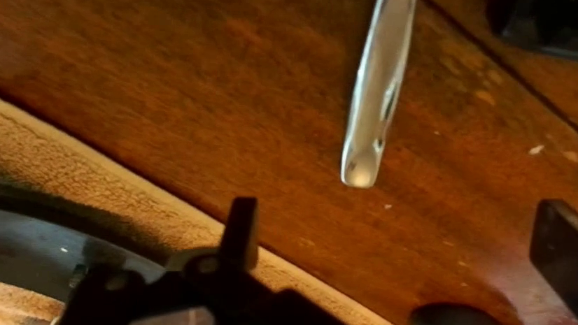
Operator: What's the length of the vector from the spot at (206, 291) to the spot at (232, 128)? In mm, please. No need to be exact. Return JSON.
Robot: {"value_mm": 115}
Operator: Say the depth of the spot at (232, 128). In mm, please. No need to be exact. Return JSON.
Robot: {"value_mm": 214}
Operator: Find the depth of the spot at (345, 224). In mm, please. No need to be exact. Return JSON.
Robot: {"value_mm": 263}
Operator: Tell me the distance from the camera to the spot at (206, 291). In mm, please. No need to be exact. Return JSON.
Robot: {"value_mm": 107}
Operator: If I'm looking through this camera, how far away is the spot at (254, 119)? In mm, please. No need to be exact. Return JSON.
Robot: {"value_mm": 209}
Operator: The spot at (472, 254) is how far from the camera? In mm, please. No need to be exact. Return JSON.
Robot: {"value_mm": 272}
